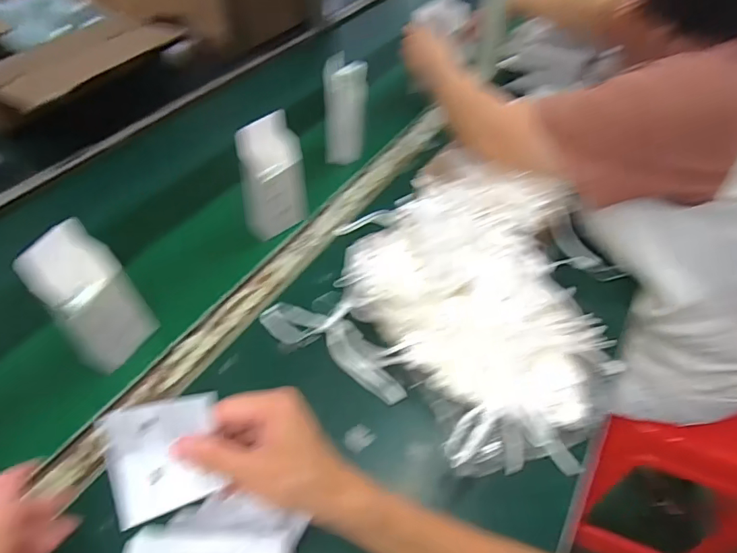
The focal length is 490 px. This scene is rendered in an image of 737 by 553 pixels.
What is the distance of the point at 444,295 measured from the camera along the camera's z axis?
532 mm

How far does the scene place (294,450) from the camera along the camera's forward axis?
1.192 feet

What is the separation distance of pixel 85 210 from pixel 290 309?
1.386ft

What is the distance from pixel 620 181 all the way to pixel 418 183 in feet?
0.856

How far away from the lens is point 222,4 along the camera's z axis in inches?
38.32

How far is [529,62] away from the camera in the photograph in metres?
0.939

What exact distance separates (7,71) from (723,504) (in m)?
1.604

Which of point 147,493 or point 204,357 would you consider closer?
point 147,493

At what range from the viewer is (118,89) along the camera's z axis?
940 millimetres

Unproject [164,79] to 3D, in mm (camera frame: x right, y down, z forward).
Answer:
(-418, -405, 1006)

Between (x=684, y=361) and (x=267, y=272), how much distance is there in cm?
56.0

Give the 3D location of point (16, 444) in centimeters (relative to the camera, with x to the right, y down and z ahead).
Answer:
(-38.5, 18.4, 53.5)

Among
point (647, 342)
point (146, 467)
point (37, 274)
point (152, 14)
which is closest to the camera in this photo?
point (146, 467)

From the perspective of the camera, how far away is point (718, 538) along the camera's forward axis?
42.16 inches

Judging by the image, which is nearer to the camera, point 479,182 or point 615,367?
point 615,367

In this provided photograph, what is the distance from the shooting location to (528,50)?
93.7cm

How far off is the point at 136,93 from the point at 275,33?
32.4 centimetres

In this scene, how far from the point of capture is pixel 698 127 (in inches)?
19.85

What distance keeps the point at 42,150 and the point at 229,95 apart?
38.4 centimetres

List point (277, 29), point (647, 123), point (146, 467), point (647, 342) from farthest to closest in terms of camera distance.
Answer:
1. point (277, 29)
2. point (647, 342)
3. point (647, 123)
4. point (146, 467)

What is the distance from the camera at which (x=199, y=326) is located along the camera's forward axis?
0.592 metres

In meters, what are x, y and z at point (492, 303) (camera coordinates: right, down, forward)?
(0.133, 0.029, 0.525)

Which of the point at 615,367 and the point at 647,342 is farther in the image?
the point at 647,342
